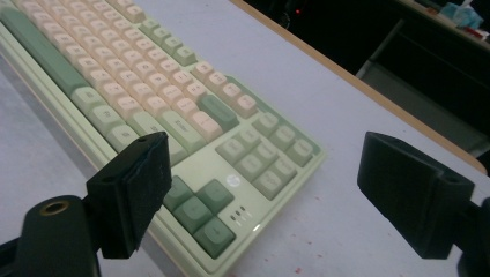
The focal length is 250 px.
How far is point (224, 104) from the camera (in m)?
0.231
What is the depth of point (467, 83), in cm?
128.2
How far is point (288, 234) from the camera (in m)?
0.197
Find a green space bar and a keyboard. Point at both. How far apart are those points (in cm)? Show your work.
Green space bar: at (50, 59), depth: about 19.8 cm
Keyboard: at (125, 84), depth: about 20.7 cm
Difference in the image plane: about 5.9 cm
Depth difference = 20.7 - 19.8 = 0.9 cm
Distance = sqrt(difference in the image plane^2 + depth difference^2) = sqrt(5.9^2 + 0.9^2) = 6.0 cm
